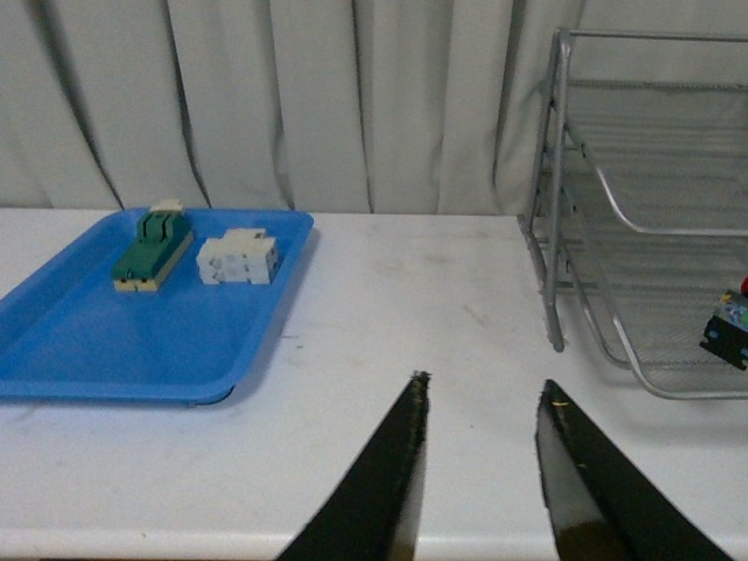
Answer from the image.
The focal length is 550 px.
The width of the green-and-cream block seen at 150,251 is 6 centimeters.
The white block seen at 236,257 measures 8 centimeters across.
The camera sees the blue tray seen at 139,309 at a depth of 55 centimeters.
